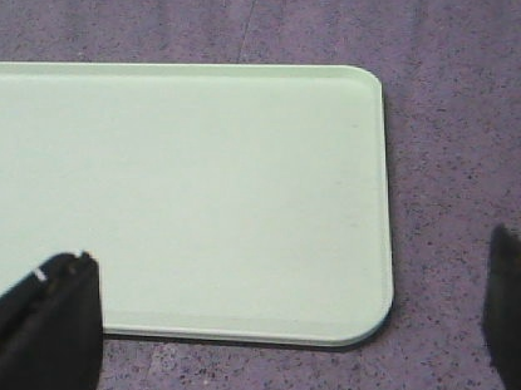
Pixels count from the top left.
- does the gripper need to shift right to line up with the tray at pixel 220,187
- Nope.
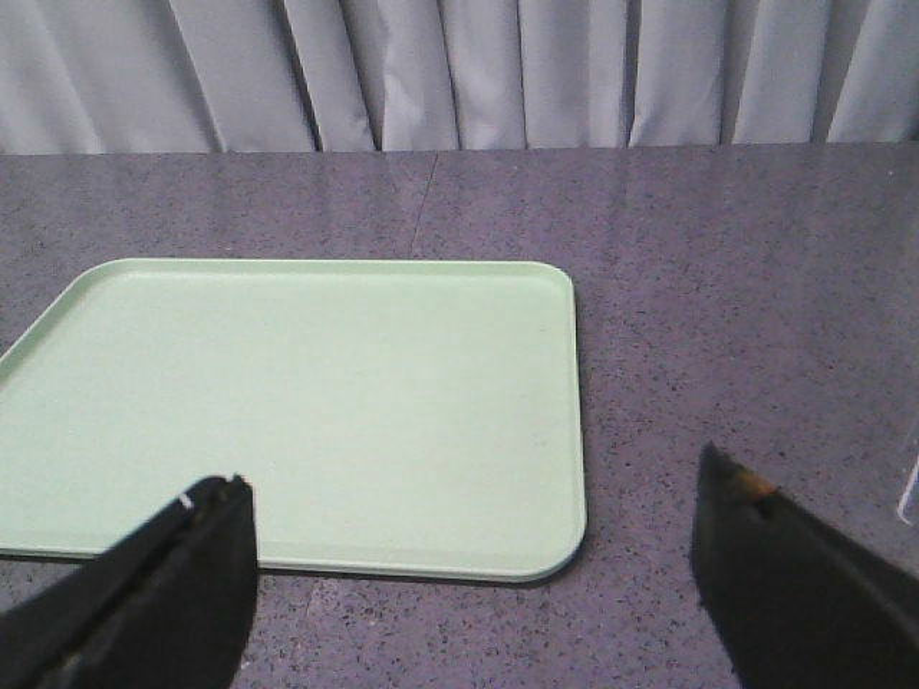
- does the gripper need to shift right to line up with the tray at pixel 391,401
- Nope.
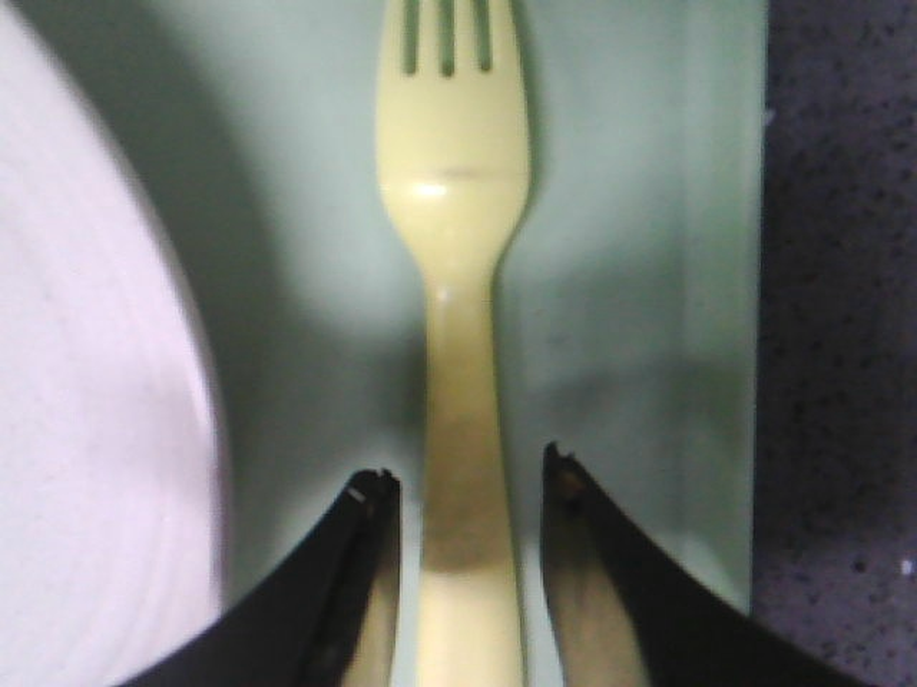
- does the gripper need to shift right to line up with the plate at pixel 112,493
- Nope.
